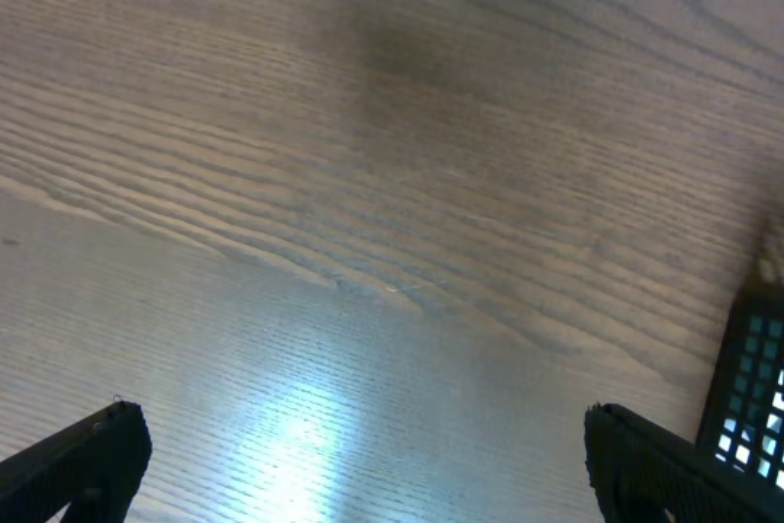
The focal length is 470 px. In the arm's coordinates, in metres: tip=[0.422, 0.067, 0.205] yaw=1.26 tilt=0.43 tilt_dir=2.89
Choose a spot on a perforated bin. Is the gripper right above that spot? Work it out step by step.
Perforated bin: at (758, 427)
Going straight down, the gripper lands at: (366, 306)
Gap right in the picture ~ 0.233 m
Gap up in the picture ~ -0.065 m
Picture right, in the arm's axes = (cos(yaw), sin(yaw)) = (cos(1.26), sin(1.26)) = (0.306, 0.952)
Picture up, in the arm's axes = (-sin(yaw), cos(yaw)) = (-0.952, 0.306)
Move = gap right * picture right + gap up * picture up = 0.233 * (0.306, 0.952) + (-0.065) * (-0.952, 0.306) = (0.133, 0.202) m
Target = tip + move = (0.422, 0.067) + (0.133, 0.202) = (0.555, 0.269) m
Distance to move = sqrt(0.133**2 + 0.202**2) = 0.242 m
Lined up (within 0.02 m)? 0.242 >= 0.02, so no
